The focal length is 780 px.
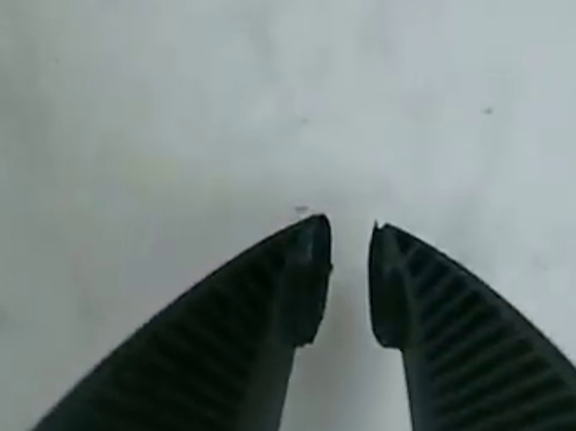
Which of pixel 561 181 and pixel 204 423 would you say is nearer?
pixel 204 423

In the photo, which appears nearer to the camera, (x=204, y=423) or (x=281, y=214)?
(x=204, y=423)

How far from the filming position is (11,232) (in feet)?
0.50

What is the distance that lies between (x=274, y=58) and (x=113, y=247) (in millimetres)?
45

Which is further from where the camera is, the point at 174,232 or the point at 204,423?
the point at 174,232

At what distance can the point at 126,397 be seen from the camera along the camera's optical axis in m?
0.10

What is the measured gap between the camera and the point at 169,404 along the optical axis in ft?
0.32

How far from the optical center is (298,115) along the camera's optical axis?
146 mm

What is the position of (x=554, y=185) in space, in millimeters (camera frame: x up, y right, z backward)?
(5, 49, -139)

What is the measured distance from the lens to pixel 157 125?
0.15 m

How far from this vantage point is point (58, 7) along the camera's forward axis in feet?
0.50

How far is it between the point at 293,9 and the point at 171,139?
0.03m

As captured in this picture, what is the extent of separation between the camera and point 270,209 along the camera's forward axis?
14.6cm

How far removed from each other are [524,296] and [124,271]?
0.07 metres

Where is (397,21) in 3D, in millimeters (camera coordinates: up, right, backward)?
(36, 20, -144)

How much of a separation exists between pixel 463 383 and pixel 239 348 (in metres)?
0.03

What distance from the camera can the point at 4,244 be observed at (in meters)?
0.15

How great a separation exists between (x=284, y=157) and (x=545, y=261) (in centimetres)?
5.1

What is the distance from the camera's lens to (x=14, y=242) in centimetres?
15.2

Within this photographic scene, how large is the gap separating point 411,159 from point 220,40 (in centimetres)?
4.2

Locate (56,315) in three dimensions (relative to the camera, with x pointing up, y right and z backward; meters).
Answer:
(-0.018, -0.041, -0.150)
